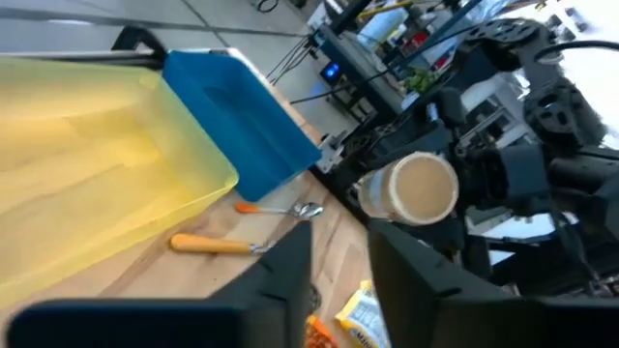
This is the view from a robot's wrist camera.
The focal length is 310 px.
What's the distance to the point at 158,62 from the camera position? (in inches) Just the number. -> 19.4
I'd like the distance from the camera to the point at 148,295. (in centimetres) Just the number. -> 29.1
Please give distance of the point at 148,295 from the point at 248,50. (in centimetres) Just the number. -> 320.0
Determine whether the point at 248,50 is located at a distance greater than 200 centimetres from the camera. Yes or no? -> yes
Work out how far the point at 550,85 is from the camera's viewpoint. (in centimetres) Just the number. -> 34.8
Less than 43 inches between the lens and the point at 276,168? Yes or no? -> yes
